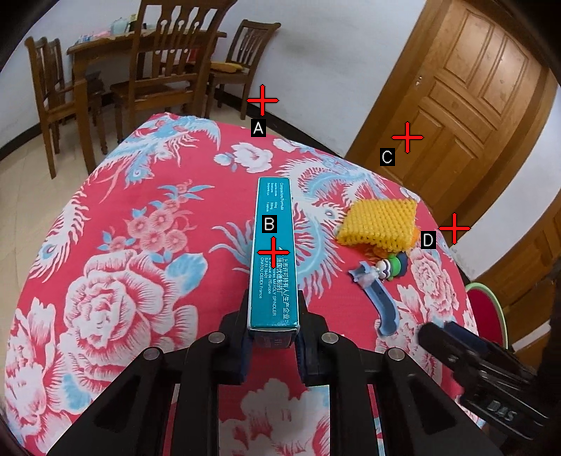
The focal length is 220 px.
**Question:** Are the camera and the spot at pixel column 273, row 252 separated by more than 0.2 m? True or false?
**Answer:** False

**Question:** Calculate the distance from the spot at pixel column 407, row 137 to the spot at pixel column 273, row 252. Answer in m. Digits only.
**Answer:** 1.603

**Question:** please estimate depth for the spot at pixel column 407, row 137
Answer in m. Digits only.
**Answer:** 1.189

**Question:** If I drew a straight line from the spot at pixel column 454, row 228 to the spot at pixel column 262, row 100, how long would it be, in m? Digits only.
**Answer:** 1.756

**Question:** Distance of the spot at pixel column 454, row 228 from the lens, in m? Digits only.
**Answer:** 1.059

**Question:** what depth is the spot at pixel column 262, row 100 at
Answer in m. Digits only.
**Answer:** 1.546

